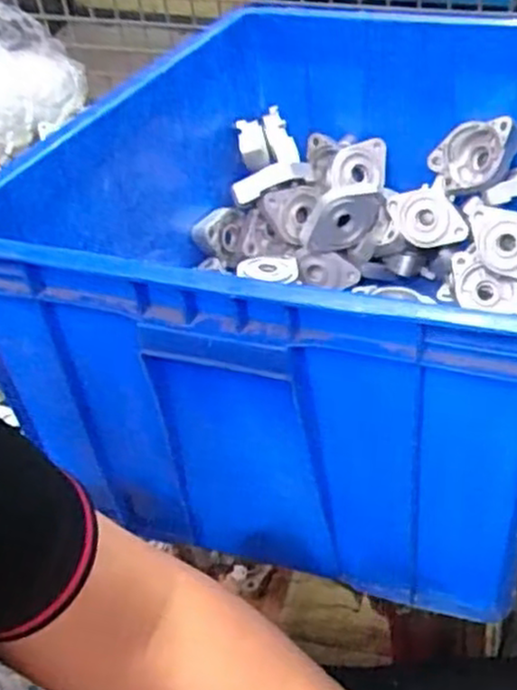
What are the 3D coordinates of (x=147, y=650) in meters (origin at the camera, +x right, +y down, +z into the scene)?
(-0.054, 0.153, 0.371)

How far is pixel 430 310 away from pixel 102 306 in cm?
21.2

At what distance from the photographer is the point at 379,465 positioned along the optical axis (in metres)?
0.49

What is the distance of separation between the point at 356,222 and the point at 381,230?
0.117 ft

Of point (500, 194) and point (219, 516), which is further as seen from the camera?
point (500, 194)

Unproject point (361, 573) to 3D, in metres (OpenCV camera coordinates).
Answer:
(0.081, 0.178, 0.554)

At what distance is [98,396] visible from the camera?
1.752 feet

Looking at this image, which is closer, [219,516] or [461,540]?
[461,540]

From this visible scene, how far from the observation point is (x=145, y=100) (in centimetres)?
68.3

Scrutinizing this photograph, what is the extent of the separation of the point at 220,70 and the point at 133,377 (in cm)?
44.2

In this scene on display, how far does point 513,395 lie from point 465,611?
0.22 m

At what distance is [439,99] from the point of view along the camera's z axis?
825 millimetres

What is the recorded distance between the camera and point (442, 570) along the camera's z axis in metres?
0.52

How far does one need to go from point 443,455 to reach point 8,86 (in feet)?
4.06

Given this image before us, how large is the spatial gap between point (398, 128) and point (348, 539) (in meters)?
0.54

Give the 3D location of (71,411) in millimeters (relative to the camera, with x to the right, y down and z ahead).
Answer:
(-135, 49, 554)

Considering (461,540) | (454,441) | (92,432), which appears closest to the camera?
(454,441)

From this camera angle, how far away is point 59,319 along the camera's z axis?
49.0 cm

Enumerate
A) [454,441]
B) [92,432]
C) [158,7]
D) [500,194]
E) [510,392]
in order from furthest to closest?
[158,7]
[500,194]
[92,432]
[454,441]
[510,392]

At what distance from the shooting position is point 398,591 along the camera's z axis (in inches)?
21.56

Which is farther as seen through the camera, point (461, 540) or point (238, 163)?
point (238, 163)

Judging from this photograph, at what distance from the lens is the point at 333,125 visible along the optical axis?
0.89 metres

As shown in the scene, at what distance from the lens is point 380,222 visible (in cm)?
82.2
